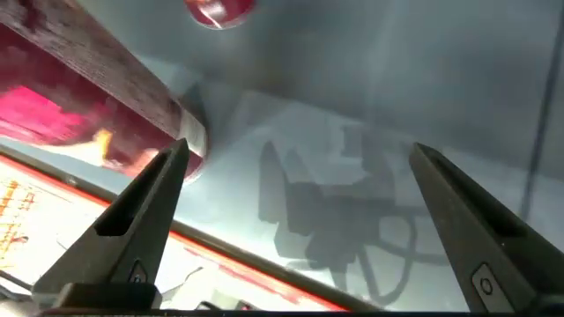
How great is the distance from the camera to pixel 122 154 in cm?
16.0

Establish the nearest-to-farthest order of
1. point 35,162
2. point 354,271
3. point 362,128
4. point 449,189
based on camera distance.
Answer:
1. point 449,189
2. point 354,271
3. point 362,128
4. point 35,162

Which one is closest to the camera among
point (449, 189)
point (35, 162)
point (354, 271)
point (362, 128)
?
point (449, 189)

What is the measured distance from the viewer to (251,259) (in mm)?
207

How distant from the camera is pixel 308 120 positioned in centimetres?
23.2

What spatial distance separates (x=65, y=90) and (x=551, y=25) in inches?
13.14

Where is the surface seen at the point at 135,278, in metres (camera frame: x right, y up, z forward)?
(-0.038, -0.032, 0.075)

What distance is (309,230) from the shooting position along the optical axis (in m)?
0.207

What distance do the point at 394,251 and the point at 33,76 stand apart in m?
0.213

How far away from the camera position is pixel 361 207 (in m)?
0.207

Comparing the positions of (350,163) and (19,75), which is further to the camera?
(350,163)

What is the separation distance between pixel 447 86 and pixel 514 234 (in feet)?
0.594

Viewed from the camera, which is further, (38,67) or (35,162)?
(35,162)

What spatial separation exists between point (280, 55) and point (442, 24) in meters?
0.140

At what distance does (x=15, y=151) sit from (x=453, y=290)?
385 millimetres

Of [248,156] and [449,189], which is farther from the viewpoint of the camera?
[248,156]

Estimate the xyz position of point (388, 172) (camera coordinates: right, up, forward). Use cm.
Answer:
(7.9, -1.0, 21.2)

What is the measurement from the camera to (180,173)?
0.112 meters

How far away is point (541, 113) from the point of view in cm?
21.0

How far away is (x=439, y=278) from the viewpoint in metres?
0.186

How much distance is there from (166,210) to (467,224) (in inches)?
3.72

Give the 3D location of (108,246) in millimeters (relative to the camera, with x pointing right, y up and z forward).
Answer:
(-42, -22, 70)

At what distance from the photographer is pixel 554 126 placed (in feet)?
0.676
